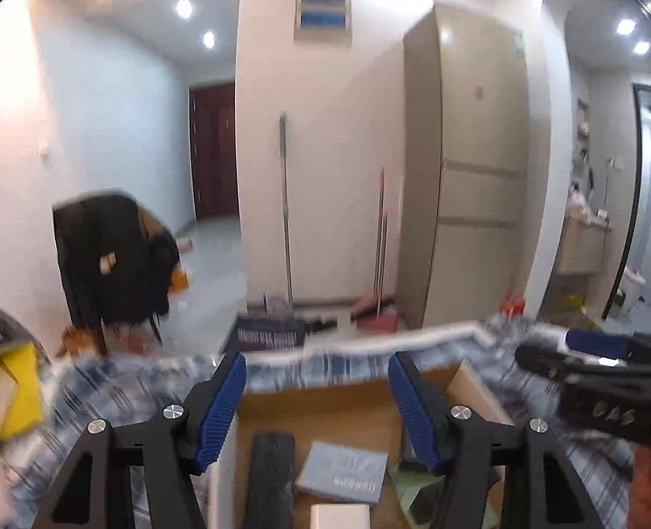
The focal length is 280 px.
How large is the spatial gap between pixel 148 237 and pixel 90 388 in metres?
1.11

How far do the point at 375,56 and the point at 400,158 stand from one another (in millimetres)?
646

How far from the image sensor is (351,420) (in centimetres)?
23.9

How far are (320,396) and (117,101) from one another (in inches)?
112.77

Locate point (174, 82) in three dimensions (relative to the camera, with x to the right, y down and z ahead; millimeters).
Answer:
(-1978, -2476, 2795)

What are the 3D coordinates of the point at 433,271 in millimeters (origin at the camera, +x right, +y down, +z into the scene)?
(510, 27, 1266)

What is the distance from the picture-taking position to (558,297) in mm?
1845

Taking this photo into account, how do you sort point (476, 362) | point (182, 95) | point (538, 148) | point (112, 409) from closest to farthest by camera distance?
point (112, 409) → point (476, 362) → point (538, 148) → point (182, 95)

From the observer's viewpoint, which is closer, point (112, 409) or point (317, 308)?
point (112, 409)

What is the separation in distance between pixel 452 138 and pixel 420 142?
0.26 m

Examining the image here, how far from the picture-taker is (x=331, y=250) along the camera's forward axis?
1668 millimetres

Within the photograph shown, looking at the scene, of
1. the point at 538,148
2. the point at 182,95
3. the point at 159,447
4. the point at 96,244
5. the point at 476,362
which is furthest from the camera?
the point at 182,95

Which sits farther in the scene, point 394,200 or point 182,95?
point 182,95

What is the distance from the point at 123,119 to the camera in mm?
1868

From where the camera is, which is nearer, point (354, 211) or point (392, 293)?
point (354, 211)

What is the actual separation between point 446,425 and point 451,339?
1.083 feet

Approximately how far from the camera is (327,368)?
0.31 metres

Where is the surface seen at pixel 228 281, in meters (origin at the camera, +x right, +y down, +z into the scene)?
(-0.790, 0.135, 2.217)

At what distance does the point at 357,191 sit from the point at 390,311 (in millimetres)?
759

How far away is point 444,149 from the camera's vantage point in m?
1.05

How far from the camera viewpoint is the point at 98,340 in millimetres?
1171

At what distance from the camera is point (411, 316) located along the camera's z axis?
1.53 m

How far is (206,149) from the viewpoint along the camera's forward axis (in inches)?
145.95
